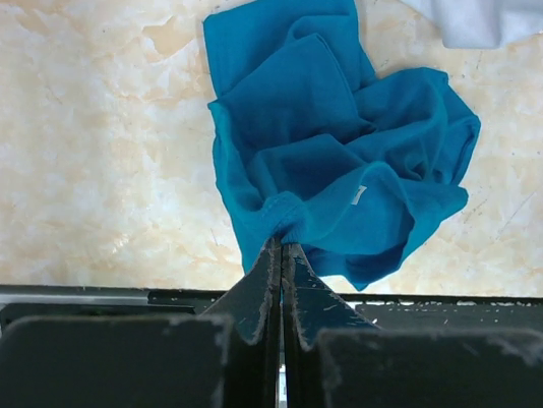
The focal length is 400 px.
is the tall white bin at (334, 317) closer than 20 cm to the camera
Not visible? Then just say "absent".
absent
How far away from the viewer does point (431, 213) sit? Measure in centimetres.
28.6
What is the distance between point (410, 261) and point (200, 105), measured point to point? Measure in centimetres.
26.0
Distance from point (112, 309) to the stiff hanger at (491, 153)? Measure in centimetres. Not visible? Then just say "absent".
absent
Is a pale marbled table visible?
yes
